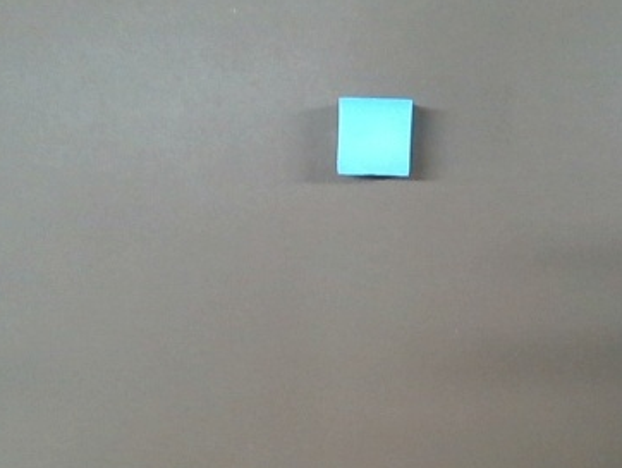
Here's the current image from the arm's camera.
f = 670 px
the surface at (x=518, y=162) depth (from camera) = 0.588 m
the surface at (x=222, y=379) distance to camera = 0.645 m
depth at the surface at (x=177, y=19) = 0.618 m
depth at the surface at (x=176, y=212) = 0.635 m
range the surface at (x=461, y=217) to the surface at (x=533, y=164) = 0.078 m
